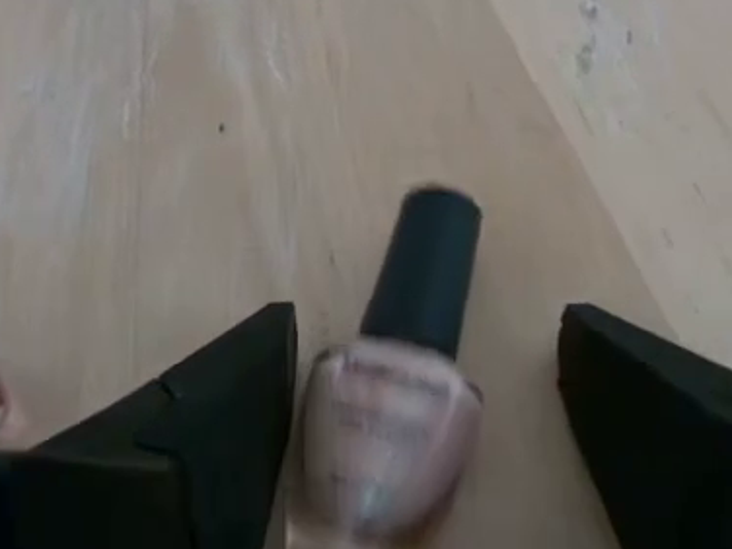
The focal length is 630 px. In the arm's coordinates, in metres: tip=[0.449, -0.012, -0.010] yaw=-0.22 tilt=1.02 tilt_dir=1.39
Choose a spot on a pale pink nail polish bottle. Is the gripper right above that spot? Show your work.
Pale pink nail polish bottle: pixel (419, 417)
Going straight down, the gripper lands at: (424, 324)
Gap right in the image ≈ -0.002 m
Gap up in the image ≈ -0.024 m
Image right, in the arm's axes = (cos(yaw), sin(yaw)) = (cos(-0.22), sin(-0.22)) = (0.976, -0.218)
Image up, in the arm's axes = (-sin(yaw), cos(yaw)) = (0.218, 0.976)
Move = gap right × image right + gap up × image up = -0.002 × (0.976, -0.218) + (-0.024) × (0.218, 0.976) = (-0.007, -0.023) m
Target = tip + move = (0.449, -0.012) + (-0.007, -0.023) = (0.442, -0.035) m
Distance to move = √((-0.007)² + (-0.023)²) = 0.024 m
Lined up (within 0.02 m)? 0.024 ≥ 0.02, so no
